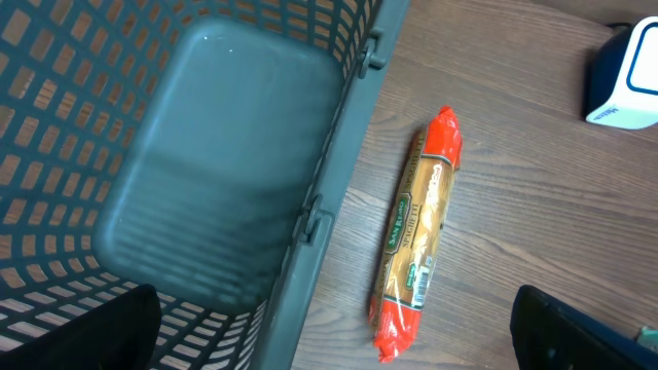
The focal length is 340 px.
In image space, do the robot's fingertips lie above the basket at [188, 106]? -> No
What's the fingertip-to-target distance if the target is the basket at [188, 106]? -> About 16.4 inches
